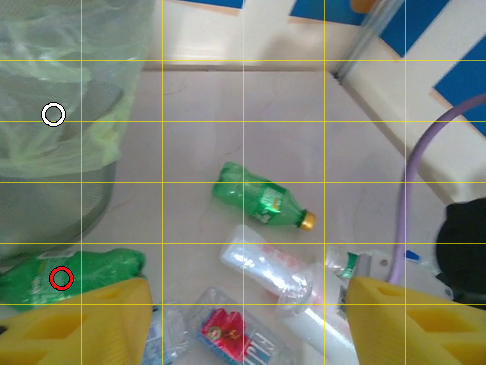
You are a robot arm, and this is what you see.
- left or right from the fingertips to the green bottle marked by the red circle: Left
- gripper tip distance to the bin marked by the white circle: 15.8 cm
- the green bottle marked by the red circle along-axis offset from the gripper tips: 14.0 cm
